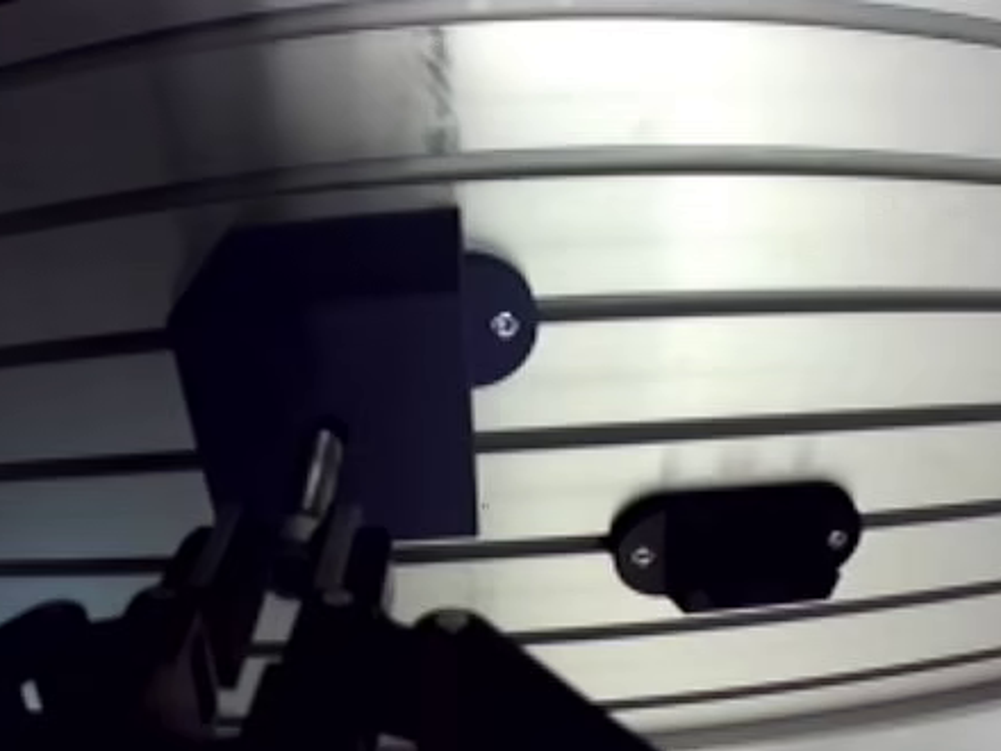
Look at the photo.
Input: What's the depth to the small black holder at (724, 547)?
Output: I'd estimate 315 mm.
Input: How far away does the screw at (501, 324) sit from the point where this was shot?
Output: Maybe 275 mm.
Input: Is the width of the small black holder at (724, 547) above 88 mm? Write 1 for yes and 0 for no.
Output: 0
